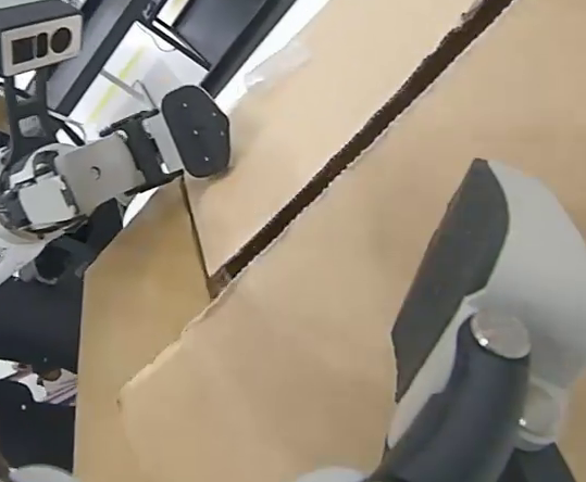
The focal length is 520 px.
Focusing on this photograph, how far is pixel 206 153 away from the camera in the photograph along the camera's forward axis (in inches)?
12.72

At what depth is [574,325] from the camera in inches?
3.54

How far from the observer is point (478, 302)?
0.090m

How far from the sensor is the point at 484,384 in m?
0.083

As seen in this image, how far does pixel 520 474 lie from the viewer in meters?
0.095

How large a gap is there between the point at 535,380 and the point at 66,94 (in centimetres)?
84.3

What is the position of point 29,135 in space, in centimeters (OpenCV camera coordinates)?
(-18.4, -6.6, 33.9)

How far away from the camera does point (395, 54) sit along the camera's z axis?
0.267 meters

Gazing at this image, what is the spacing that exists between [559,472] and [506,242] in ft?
0.120

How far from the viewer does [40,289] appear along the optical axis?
90.9 centimetres

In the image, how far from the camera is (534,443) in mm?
91

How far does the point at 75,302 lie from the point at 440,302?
3.186 ft

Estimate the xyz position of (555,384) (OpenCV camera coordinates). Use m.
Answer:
(0.039, 0.022, 0.091)

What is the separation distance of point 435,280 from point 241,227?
0.654 ft

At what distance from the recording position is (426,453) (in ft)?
0.262

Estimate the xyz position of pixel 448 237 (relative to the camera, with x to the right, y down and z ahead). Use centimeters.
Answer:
(2.8, 0.0, 10.5)
